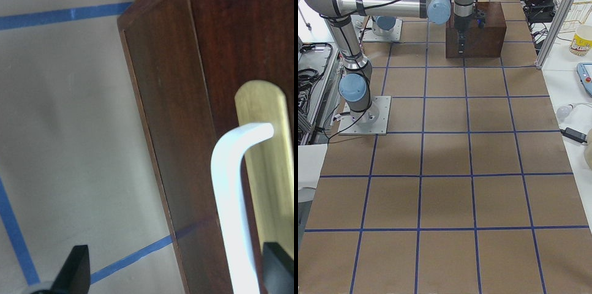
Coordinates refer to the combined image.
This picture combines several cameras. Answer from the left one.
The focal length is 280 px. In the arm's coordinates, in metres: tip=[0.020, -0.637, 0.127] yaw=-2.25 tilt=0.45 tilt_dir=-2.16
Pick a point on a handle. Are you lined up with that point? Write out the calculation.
Handle: at (229, 203)
Where the gripper would land: (107, 199)
Offset right in the picture ≈ 0.011 m
Offset up in the picture ≈ 0.034 m
Picture right, in the arm's axes = (cos(yaw), sin(yaw)) = (cos(-2.25), sin(-2.25)) = (-0.628, -0.778)
Picture up, in the arm's axes = (-sin(yaw), cos(yaw)) = (0.778, -0.628)
Move = offset right * picture right + offset up * picture up = 0.011 * (-0.628, -0.778) + 0.034 * (0.778, -0.628) = (0.020, -0.030) m
New position = tip + move = (0.020, -0.637) + (0.020, -0.030) = (0.040, -0.667) m
Distance to move = sqrt(0.020^2 + (-0.030)^2) = 0.036 m
Lined up (within 0.02 m)? 0.036 >= 0.02, so no
